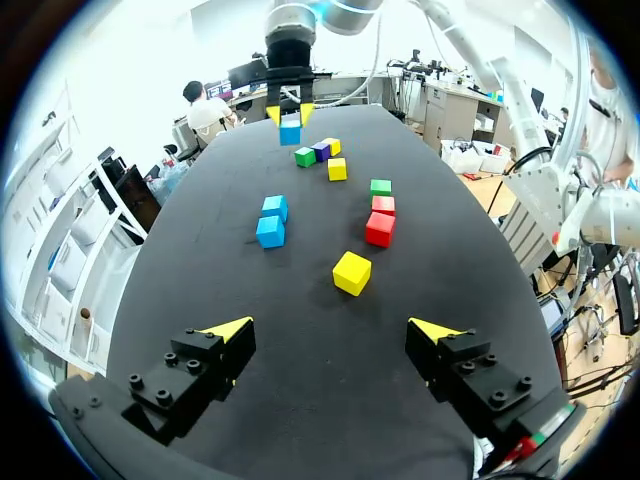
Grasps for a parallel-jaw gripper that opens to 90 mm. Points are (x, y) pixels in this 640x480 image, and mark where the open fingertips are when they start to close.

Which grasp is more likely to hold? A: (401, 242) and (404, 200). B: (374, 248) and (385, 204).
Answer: B

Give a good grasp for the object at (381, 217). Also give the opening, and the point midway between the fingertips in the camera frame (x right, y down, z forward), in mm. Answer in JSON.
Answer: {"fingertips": [[362, 222], [401, 228]], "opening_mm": 53, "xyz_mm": [71, -26, 279]}

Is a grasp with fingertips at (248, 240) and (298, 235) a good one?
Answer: Yes

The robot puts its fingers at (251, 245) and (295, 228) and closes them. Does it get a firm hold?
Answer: Yes

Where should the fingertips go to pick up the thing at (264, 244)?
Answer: [[250, 235], [297, 233]]

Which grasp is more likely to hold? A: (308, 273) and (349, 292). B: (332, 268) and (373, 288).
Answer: B

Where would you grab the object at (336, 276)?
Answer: [[323, 269], [380, 293]]

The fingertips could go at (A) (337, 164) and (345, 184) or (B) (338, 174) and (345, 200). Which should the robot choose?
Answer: A

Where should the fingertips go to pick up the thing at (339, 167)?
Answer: [[323, 174], [351, 172]]

